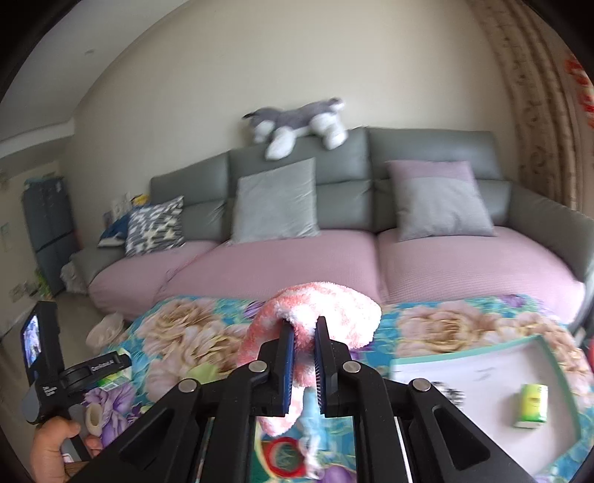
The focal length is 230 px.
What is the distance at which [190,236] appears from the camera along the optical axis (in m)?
1.234

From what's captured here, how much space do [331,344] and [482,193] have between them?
116.6cm

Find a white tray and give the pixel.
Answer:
(542, 342)

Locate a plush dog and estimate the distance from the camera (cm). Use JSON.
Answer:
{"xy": [297, 123], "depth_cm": 105.9}

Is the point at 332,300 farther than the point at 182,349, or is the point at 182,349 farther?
the point at 182,349

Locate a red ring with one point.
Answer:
[286, 461]

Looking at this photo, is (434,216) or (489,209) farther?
(489,209)

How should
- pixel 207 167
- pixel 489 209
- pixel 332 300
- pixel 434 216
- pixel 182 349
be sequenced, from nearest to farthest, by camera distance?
pixel 332 300, pixel 182 349, pixel 434 216, pixel 489 209, pixel 207 167

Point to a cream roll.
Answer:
(93,418)

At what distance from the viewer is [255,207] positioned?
97.4 centimetres

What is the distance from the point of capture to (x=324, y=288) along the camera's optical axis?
0.130 meters

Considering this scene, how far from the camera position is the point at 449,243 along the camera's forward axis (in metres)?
0.653

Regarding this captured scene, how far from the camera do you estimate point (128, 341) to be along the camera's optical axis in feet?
1.372

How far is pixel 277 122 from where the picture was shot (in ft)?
3.616

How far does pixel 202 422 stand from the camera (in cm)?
6.1

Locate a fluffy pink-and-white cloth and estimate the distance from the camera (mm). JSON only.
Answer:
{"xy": [327, 308], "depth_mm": 121}

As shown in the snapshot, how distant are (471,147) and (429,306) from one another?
0.994 meters

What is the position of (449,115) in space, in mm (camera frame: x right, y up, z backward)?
(895, 885, -942)

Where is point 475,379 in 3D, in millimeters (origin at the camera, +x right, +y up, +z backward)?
(258, -172, -231)

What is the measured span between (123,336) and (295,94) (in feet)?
4.859

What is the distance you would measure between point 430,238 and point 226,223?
1018 mm

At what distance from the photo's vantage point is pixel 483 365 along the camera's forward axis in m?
0.244
